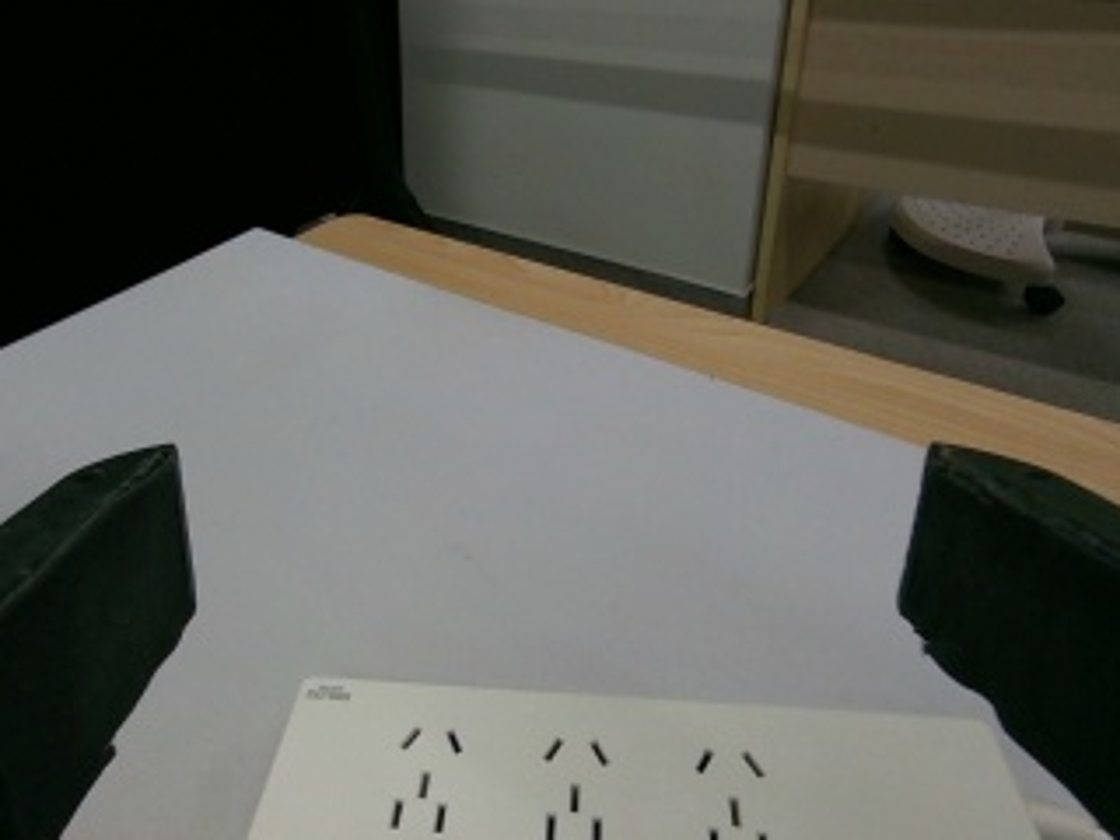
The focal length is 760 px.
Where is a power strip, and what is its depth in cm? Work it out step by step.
Pixel: (456, 761)
Edges: (278, 759), (1002, 759)
Size in the image = 1002 - 278 = 724 px
Physical size ~ 20.9 cm
Distance = focal length * physical size / size in the image = 760 * 20.9 / 724 = 21.9 cm
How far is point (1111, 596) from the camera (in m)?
0.07
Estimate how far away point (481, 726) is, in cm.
23.4
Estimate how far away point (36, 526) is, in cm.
7.3
